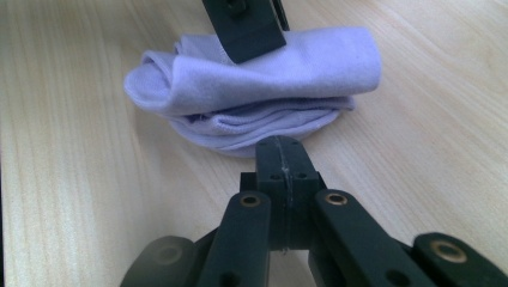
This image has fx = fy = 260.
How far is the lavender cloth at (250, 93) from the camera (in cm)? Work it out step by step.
Physical size ~ 9.5 cm
Opposite edges: (132, 99), (375, 87)
Size in pixels = sqrt((375 - 132)**2 + (99 - 87)**2) = 243 px
Distance = focal length * physical size / size in pixels = 260 * 9.5 / 243 = 10.2 cm
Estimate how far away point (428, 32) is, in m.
0.153
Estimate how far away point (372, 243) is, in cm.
5.1
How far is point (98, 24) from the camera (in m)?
0.169
